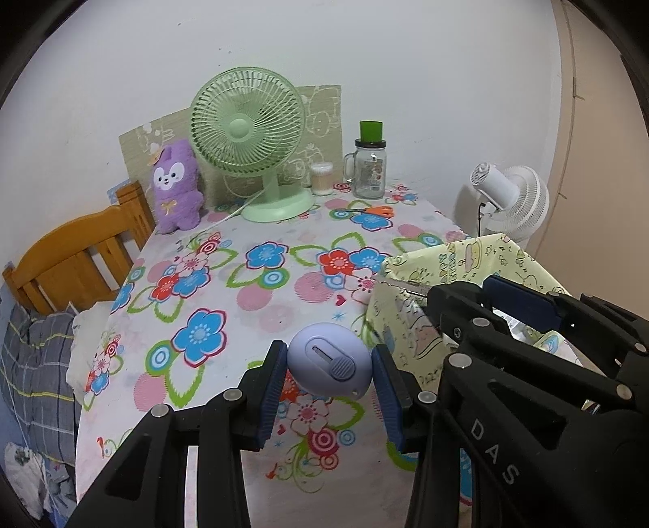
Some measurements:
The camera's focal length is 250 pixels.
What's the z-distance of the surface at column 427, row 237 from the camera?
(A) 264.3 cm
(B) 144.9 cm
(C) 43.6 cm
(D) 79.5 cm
(C)

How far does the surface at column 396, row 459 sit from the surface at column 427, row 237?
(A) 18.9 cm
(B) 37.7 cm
(B)

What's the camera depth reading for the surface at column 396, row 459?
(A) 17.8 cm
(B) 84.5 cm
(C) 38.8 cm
(A)

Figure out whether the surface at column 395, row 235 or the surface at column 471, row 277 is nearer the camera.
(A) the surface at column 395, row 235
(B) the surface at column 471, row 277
(B)

